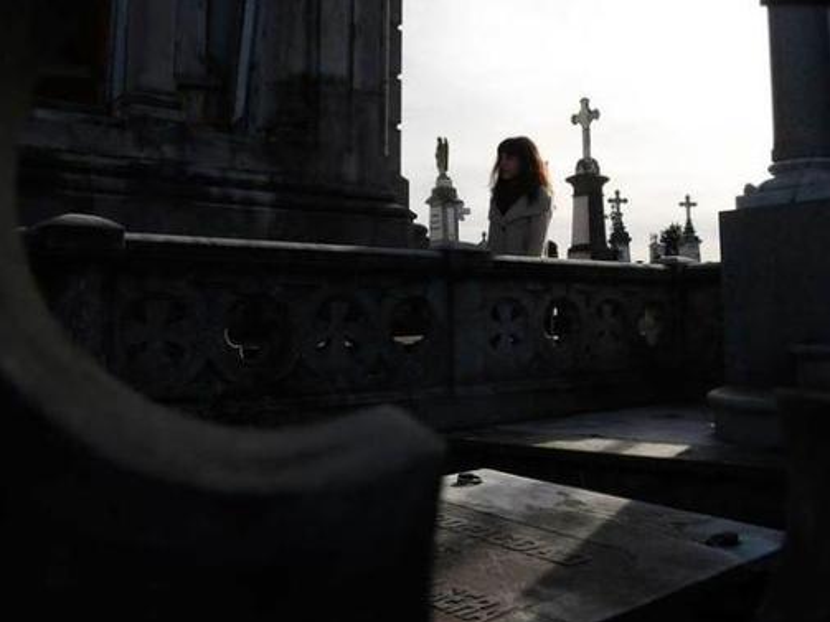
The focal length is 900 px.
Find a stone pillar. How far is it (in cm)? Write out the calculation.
Pixel: (797, 238)
Opposite edges: (764, 446), (827, 10)
Apparent size = √((827 - 764)² + (446 - 10)²) = 441 px
Actual size ≈ 173.9 cm
Depth = focal length · actual size / apparent size = 900 · 173.9 / 441 = 354.9 cm
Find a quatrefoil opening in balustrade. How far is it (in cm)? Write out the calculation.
Pixel: (154, 342)
Opposite edges: (149, 395), (160, 292)
Apparent size = √((160 - 149)² + (395 - 292)²) = 104 px
Actual size ≈ 36.9 cm
Depth = focal length · actual size / apparent size = 900 · 36.9 / 104 = 319.3 cm
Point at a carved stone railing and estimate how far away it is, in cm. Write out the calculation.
Pixel: (373, 325)
Opposite edges: (51, 306), (720, 350)
Apparent size = √((720 - 51)² + (350 - 306)²) = 670 px
Actual size ≈ 281.6 cm
Depth = focal length · actual size / apparent size = 900 · 281.6 / 670 = 378.3 cm
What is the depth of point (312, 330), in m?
3.61
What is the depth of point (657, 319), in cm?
508.2
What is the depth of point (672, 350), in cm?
511.9
